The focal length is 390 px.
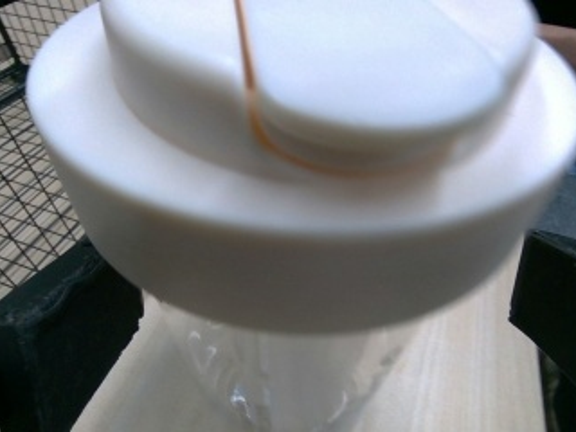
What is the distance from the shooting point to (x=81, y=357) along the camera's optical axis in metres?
0.066

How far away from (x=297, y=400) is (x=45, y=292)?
15.1cm

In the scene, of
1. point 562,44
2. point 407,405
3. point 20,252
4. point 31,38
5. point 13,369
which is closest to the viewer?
point 13,369

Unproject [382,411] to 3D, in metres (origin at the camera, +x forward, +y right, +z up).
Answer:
(0.182, 0.044, -0.092)

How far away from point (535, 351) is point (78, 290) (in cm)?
22.3

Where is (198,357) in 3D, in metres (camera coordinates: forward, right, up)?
(0.199, -0.045, -0.072)

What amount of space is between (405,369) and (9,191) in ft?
0.932

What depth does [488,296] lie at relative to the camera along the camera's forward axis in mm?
226

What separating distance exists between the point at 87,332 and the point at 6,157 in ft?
0.992

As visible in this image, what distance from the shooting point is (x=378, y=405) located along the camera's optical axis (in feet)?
0.602

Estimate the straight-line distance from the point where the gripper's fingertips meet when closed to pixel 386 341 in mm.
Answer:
117

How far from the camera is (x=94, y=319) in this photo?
0.070 m

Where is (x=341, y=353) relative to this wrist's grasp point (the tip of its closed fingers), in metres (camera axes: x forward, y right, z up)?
(0.088, 0.017, -0.063)

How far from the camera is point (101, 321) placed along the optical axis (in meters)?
0.072

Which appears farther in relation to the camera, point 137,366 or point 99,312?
point 137,366

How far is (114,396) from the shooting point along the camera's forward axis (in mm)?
186

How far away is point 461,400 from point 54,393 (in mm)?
184

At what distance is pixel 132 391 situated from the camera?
18.8 cm

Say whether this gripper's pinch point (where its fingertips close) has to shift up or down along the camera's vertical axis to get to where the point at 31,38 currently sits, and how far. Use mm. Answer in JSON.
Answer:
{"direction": "up", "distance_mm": 208}

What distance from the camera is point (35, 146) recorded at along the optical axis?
0.308 meters

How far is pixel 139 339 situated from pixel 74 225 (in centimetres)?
9.7

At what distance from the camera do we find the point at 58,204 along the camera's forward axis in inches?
10.51

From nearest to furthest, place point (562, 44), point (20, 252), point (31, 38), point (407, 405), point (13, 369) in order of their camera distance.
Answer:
1. point (13, 369)
2. point (407, 405)
3. point (20, 252)
4. point (562, 44)
5. point (31, 38)

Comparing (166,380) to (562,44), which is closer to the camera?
(166,380)

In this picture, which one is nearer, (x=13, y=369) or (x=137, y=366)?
(x=13, y=369)

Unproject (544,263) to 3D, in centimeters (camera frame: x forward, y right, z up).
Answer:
(8.2, 5.5, -1.0)

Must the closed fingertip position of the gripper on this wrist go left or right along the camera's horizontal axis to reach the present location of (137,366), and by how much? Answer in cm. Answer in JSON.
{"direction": "left", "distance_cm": 8.6}
